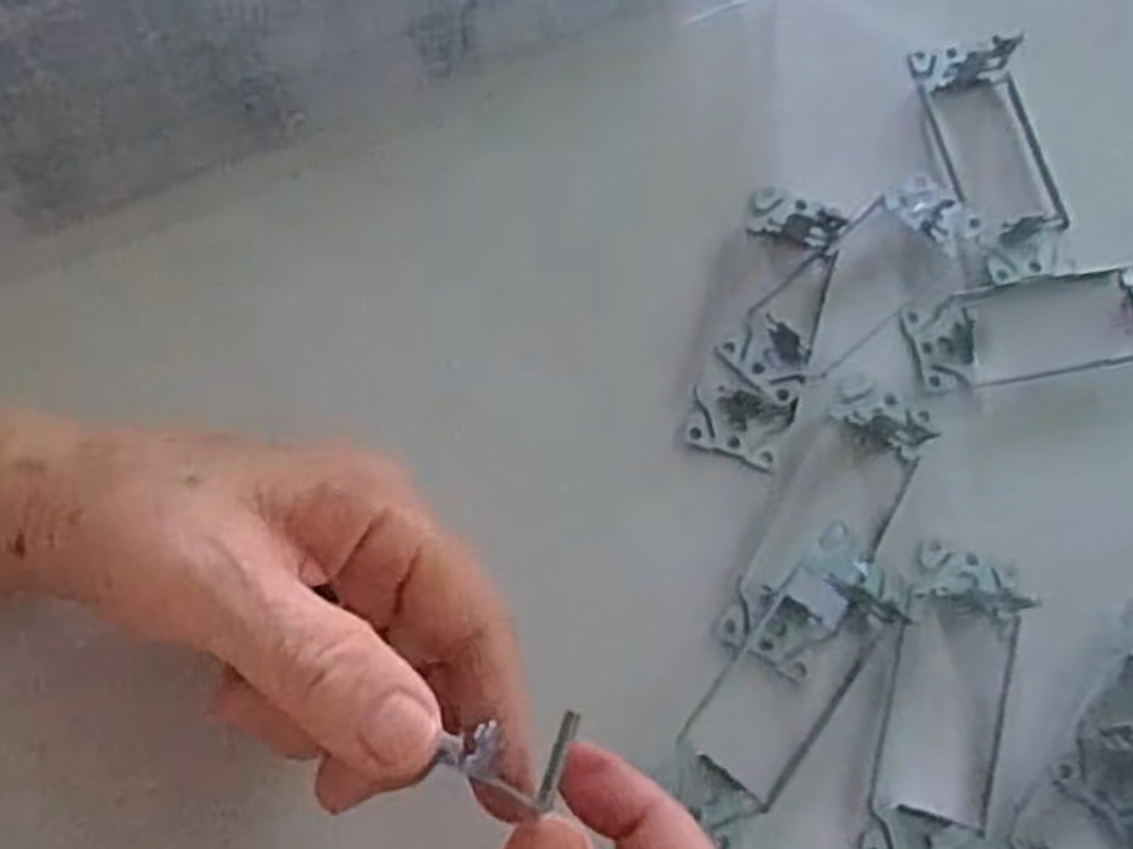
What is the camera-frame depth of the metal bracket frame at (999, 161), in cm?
39.1
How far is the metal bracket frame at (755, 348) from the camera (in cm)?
36.3
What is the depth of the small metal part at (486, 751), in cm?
25.1
